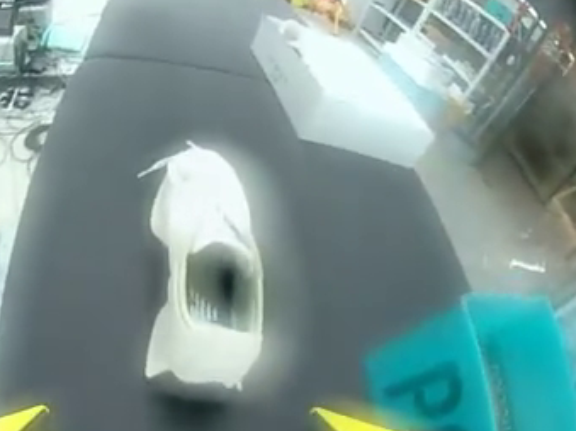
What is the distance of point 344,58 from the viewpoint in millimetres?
768

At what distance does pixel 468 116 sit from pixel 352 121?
315.2cm

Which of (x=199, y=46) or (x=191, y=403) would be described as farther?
(x=199, y=46)

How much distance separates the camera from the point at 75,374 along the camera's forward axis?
0.820 ft

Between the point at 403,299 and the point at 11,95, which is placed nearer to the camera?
the point at 403,299

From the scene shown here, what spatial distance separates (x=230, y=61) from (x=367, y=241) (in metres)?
0.489

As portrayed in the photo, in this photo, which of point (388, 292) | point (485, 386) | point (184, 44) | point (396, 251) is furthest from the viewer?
point (184, 44)

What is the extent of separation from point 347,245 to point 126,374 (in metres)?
0.341

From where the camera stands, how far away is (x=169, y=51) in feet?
2.238

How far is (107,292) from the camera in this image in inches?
12.31

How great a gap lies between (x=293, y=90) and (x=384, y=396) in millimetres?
533

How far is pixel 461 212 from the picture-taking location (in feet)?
8.475

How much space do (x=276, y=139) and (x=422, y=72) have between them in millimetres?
2318

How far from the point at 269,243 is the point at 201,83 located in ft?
1.189

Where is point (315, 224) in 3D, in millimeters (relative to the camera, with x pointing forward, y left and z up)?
(503, -38, -12)

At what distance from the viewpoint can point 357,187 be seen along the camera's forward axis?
2.011 ft

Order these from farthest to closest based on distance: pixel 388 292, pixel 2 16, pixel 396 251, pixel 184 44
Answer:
pixel 2 16
pixel 184 44
pixel 396 251
pixel 388 292

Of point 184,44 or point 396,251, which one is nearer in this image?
point 396,251

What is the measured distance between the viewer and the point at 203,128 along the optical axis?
0.539 meters

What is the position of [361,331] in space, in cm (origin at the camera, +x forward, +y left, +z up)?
(42.4, -9.5, -13.7)

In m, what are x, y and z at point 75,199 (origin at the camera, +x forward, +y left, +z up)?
(0.363, 0.241, 0.027)

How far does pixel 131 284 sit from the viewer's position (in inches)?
13.00

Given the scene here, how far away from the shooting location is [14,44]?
1331 millimetres
